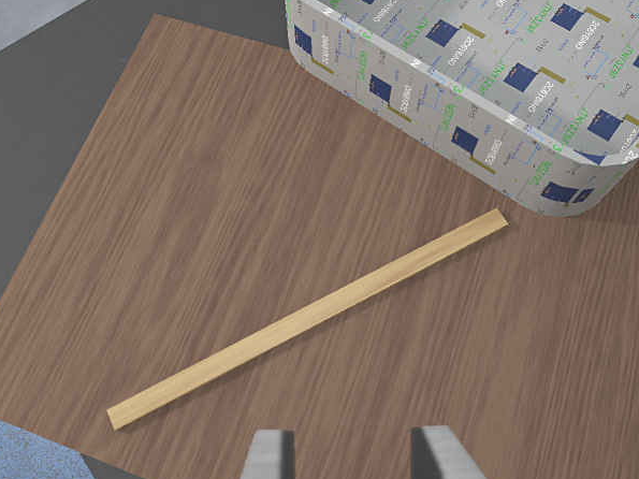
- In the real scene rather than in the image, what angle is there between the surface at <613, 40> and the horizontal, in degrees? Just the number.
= 0
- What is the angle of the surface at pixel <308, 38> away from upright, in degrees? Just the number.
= 0
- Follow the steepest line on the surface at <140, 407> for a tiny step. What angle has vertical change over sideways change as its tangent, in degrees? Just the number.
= 0
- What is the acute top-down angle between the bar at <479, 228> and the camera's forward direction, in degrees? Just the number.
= 63
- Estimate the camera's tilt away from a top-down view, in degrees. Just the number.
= 21
